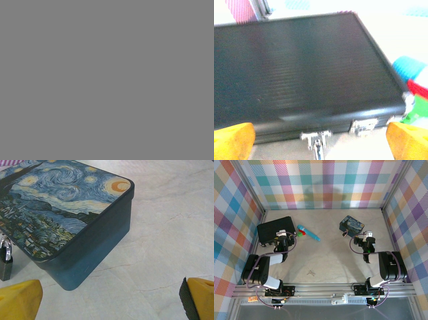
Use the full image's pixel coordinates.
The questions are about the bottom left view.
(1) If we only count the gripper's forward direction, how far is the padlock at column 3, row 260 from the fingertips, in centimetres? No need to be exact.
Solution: 6 cm
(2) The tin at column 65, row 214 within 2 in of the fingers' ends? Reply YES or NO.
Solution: NO
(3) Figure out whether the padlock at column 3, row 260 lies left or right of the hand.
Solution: left
